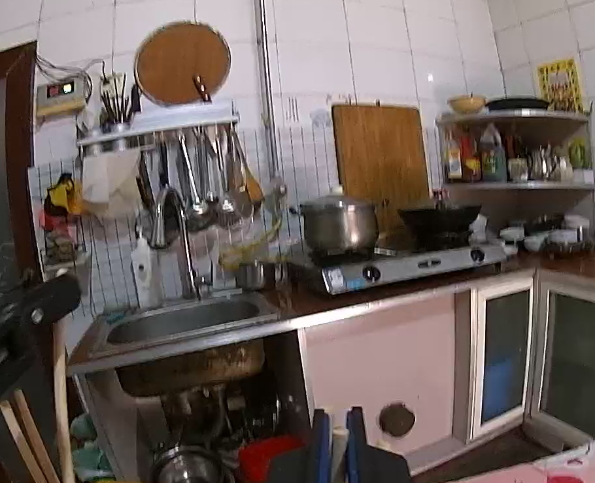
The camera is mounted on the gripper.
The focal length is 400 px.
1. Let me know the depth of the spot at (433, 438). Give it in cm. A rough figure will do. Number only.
126
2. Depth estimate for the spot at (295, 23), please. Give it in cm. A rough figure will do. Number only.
156
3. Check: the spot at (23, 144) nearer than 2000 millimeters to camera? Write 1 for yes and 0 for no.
1
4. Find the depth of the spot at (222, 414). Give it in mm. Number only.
1234
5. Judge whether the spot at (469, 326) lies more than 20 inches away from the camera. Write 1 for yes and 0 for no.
1
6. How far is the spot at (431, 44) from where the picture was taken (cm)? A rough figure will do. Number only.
178
